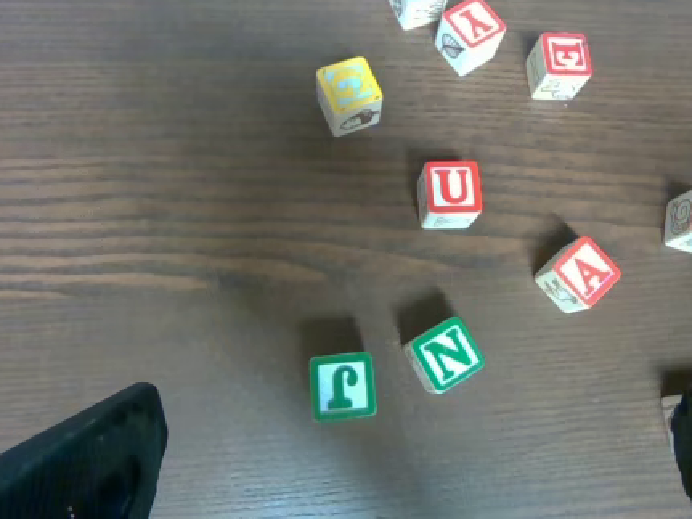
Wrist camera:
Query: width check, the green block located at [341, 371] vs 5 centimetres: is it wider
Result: No.
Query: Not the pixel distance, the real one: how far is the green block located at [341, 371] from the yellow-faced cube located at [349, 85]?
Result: 15.6 centimetres.
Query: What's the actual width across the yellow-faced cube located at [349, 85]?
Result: 3.5 centimetres.
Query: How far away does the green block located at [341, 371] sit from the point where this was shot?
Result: 25.3 centimetres.
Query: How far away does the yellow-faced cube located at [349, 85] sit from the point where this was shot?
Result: 29.6 centimetres.
